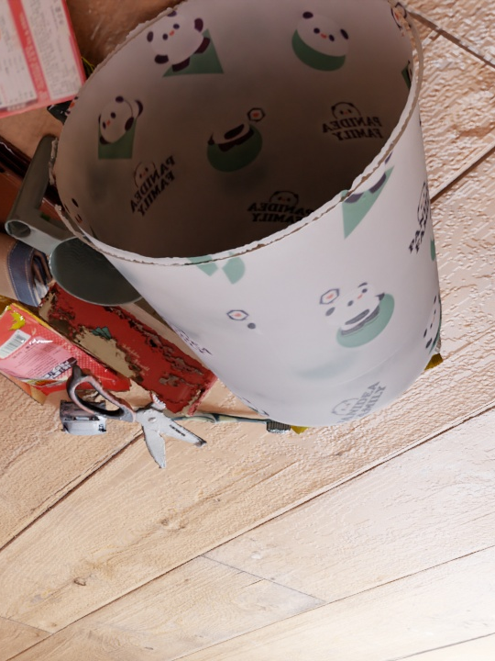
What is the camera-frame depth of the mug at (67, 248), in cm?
67.5
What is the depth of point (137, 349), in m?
0.714
